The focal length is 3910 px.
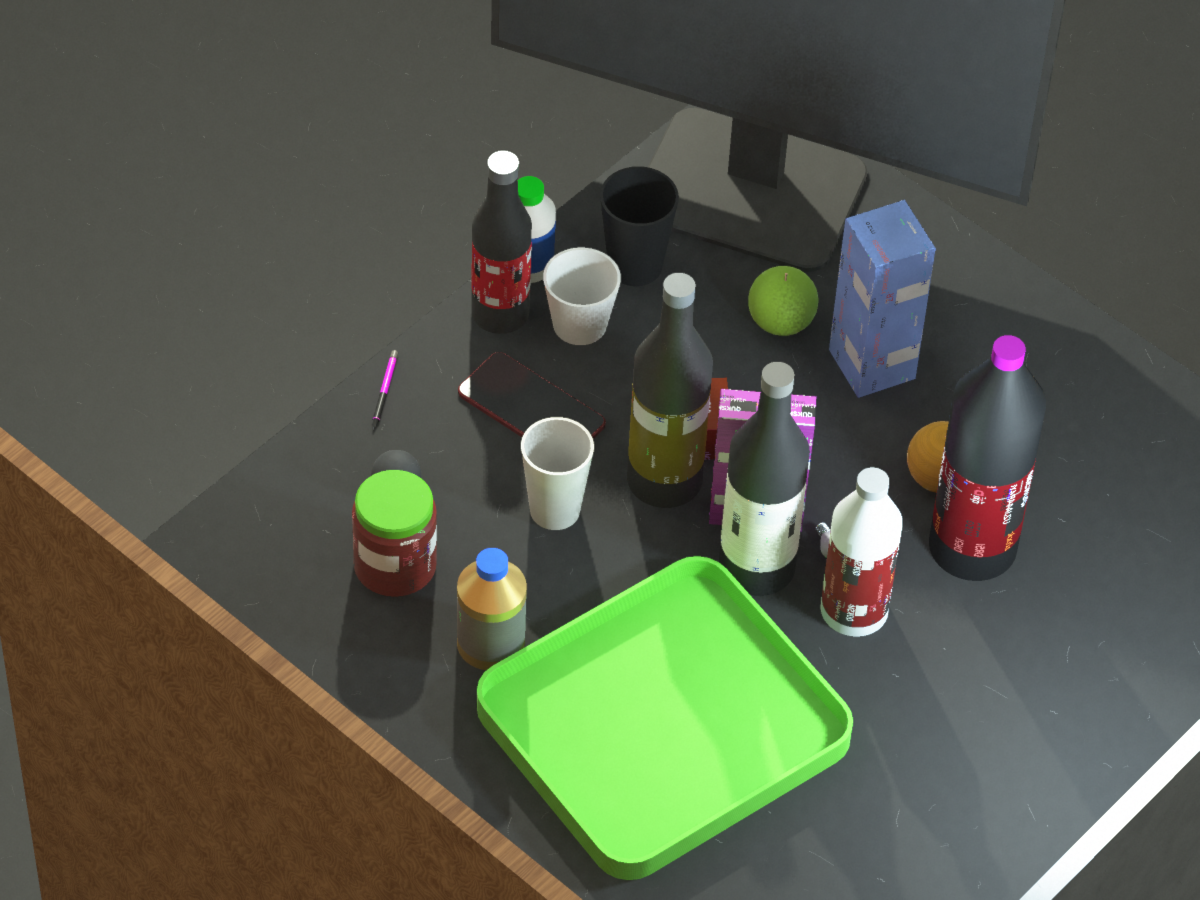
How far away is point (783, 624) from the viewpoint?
380.7 centimetres

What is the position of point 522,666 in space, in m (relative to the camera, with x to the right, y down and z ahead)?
(-0.075, 0.208, 3.758)

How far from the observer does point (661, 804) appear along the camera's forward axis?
367.4 cm

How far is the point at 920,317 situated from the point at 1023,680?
0.39 m

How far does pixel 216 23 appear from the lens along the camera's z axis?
17.328ft

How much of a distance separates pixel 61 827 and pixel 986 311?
1088 millimetres

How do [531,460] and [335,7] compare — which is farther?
[335,7]

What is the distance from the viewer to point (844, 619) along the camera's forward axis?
148.95 inches

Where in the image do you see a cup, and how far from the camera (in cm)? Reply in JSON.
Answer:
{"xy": [638, 221], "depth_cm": 406.7}

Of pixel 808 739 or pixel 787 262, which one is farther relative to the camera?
pixel 787 262

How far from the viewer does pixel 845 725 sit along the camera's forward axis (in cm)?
372.3

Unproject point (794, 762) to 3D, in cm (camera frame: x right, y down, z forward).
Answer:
(18.5, 29.6, 370.7)

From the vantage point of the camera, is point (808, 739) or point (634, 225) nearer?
point (808, 739)

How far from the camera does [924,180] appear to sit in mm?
5151

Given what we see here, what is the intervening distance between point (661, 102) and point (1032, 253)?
0.54 metres

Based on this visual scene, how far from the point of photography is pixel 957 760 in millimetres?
3718

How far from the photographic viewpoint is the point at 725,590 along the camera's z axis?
3823 millimetres

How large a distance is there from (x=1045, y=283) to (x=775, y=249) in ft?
0.93
